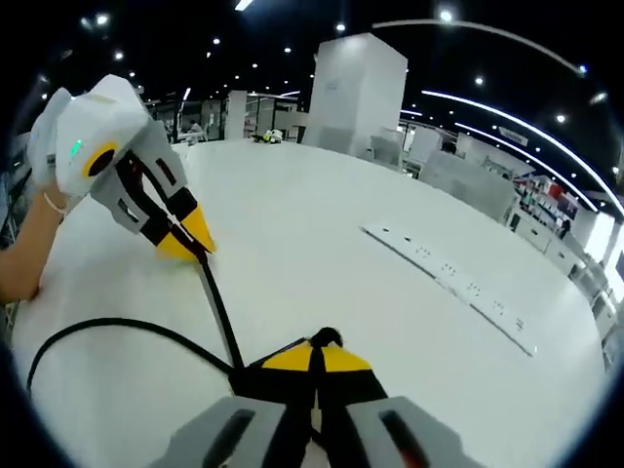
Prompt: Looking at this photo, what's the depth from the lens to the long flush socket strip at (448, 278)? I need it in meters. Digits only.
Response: 0.201

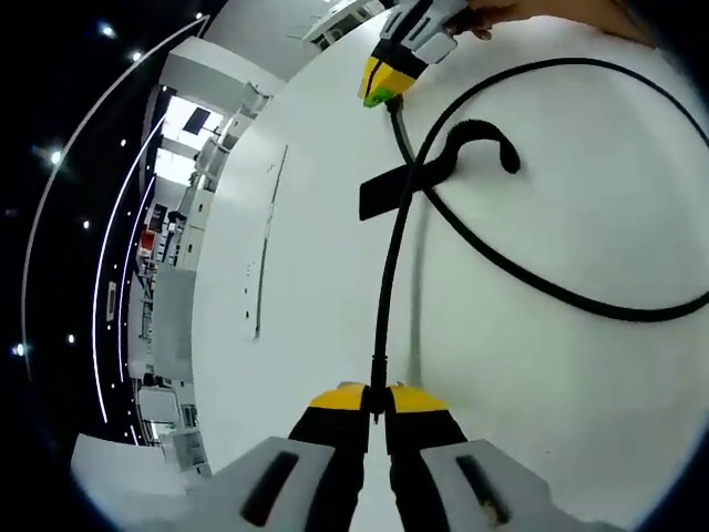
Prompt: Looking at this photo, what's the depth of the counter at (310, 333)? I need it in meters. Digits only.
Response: 0.179

